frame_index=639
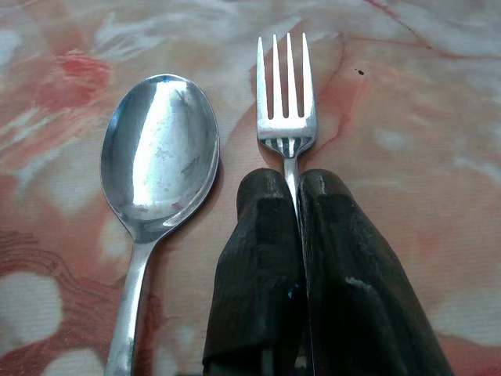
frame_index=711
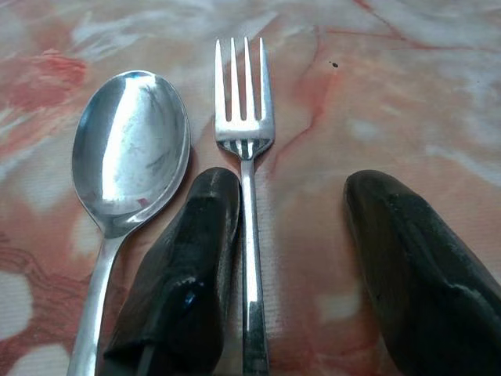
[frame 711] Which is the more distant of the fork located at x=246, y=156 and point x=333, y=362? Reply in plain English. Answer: The fork located at x=246, y=156.
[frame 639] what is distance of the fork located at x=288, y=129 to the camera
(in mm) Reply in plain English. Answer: About 122 millimeters.
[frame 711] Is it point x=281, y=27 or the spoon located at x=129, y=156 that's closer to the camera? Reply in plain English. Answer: Should be the spoon located at x=129, y=156.
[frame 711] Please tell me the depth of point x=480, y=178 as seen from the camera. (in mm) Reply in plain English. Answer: I'd estimate 112 millimeters.
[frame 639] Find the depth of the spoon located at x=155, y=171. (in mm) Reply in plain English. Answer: Its depth is about 106 millimeters.
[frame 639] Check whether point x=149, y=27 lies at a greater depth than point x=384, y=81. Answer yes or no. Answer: yes
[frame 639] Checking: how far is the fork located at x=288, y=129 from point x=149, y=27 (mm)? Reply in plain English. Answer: Around 110 millimeters.
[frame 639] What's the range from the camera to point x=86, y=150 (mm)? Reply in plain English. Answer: The camera is 124 millimeters from point x=86, y=150.
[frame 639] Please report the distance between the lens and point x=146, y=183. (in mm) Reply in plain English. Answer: 105 millimeters from the camera.
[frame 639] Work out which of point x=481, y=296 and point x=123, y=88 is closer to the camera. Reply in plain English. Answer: I'd say point x=481, y=296.
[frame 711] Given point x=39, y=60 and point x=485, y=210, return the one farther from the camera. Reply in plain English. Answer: Point x=39, y=60 lies farther out.
